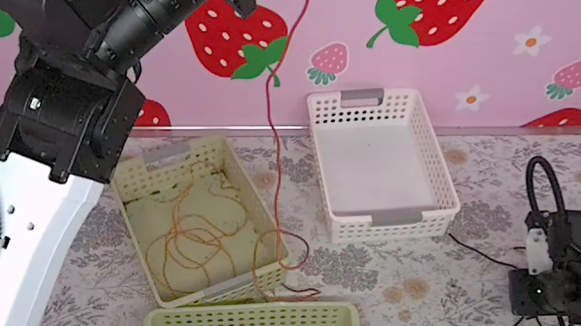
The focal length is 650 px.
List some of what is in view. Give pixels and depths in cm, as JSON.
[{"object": "small green basket", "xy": [200, 227], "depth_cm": 109.4}]
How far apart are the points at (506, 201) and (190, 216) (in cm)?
55.3
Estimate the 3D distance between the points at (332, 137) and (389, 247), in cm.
25.9
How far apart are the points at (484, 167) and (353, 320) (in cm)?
46.2
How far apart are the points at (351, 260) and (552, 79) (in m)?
0.52
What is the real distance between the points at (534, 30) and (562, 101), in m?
0.18
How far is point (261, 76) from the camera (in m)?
1.18
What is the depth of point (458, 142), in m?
1.23
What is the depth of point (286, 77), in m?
1.18
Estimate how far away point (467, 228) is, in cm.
110.1
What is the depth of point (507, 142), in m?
1.23
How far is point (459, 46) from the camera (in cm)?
112.8
